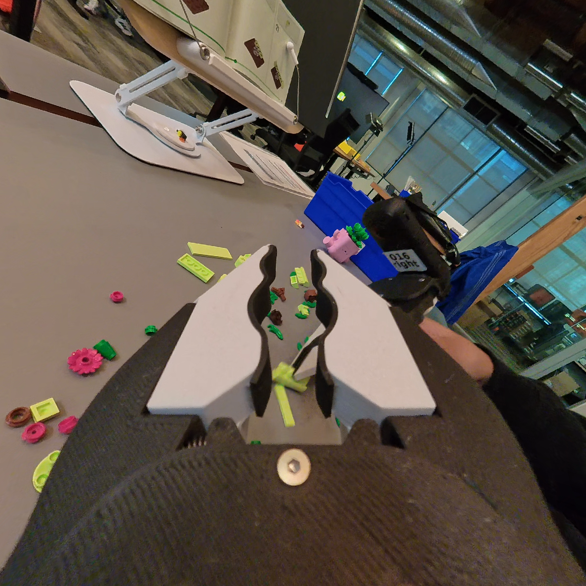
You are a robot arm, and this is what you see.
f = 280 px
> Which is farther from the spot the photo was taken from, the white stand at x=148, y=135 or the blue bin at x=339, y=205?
the blue bin
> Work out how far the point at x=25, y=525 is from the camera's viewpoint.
approximately 4.4 in
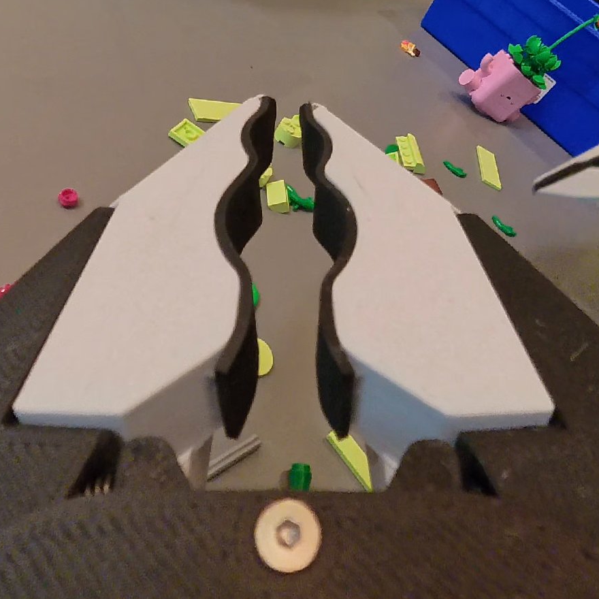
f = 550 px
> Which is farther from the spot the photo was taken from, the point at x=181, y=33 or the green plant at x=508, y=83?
the green plant at x=508, y=83
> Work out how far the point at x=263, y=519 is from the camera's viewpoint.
approximately 2.3 in
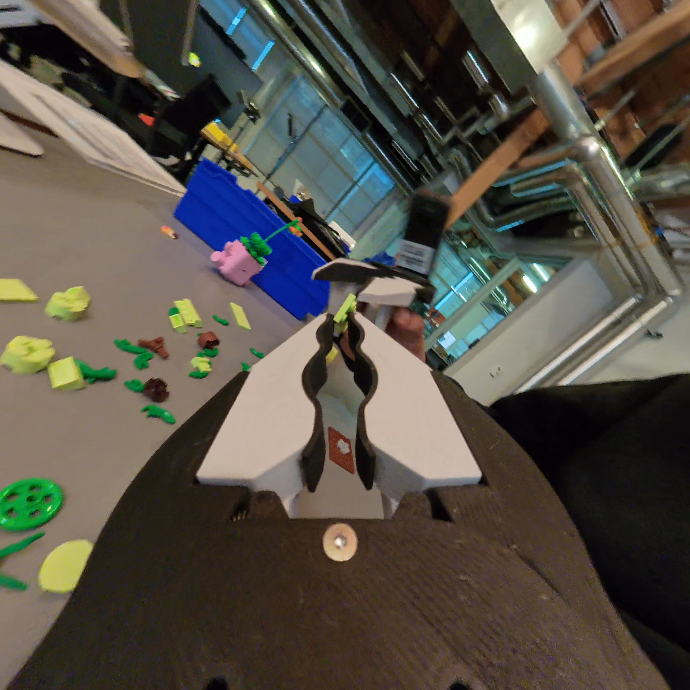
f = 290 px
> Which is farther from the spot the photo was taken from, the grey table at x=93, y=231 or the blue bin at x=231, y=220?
the blue bin
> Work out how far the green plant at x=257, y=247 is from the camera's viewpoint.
approximately 16.5 in
